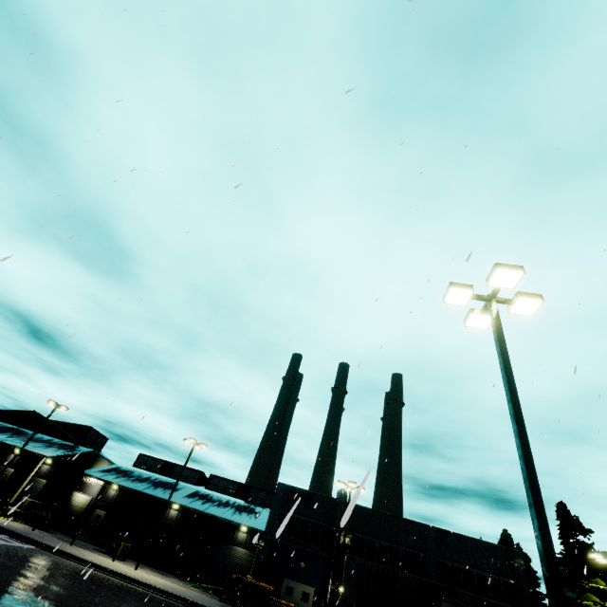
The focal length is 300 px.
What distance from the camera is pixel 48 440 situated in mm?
38438

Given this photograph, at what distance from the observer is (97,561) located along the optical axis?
71.6 feet

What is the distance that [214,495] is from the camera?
39.8m

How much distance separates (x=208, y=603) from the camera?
2019 centimetres

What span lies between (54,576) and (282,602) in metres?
15.7

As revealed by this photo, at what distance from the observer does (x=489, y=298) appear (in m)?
8.71

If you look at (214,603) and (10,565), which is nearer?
(10,565)

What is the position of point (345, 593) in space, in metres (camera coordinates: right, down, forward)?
(3.09, 21.23, 22.23)

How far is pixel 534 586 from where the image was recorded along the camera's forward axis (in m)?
48.0

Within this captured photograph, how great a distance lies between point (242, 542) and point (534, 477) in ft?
138

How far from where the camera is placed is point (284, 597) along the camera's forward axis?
2814 cm

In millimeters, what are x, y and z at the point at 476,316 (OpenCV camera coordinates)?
(5289, 391, 9273)

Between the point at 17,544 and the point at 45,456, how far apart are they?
52.5 feet

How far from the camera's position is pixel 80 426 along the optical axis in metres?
41.5

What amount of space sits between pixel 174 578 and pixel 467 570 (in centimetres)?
2786

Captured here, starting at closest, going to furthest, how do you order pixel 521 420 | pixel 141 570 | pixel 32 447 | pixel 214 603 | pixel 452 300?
pixel 521 420 < pixel 452 300 < pixel 214 603 < pixel 141 570 < pixel 32 447

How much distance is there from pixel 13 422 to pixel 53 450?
513 inches

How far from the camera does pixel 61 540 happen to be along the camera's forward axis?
90.7 feet

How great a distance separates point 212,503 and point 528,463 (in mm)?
40858

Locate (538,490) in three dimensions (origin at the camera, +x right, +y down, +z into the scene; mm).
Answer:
(4236, 3380, 5477)

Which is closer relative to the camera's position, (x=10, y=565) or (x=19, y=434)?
(x=10, y=565)

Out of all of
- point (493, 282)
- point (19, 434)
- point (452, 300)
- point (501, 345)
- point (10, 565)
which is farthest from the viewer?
point (19, 434)

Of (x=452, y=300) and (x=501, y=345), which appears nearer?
(x=501, y=345)
